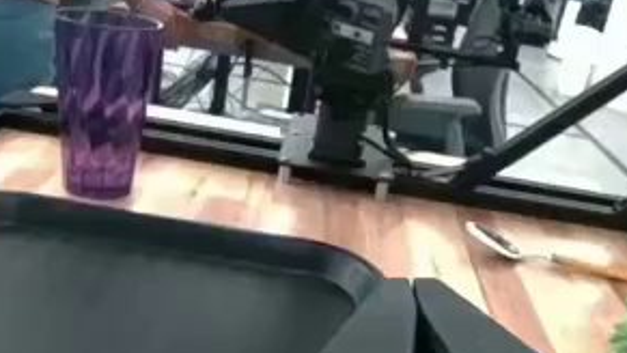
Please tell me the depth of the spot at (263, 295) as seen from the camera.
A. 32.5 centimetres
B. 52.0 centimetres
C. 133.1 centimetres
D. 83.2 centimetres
B.
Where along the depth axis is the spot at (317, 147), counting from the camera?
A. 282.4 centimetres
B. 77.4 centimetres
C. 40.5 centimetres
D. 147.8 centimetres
B.
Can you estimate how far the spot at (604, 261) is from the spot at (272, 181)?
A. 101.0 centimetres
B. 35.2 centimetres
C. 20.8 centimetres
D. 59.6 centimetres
B.
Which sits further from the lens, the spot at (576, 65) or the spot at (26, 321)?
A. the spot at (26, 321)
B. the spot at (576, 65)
B.
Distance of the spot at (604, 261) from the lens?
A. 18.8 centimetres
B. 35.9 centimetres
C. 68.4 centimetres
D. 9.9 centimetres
C.
